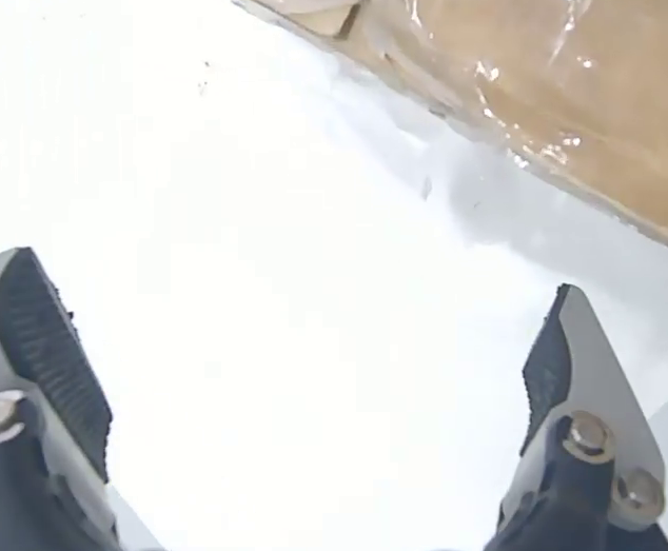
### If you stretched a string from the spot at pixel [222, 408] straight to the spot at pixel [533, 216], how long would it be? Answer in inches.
10.7

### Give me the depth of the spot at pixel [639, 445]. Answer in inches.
3.6

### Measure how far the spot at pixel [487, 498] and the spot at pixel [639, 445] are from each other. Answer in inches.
8.9

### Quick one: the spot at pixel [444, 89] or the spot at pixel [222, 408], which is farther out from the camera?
spot at pixel [222, 408]

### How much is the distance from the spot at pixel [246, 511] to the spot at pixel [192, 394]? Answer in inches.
4.1

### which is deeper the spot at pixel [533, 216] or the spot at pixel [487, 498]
spot at pixel [487, 498]

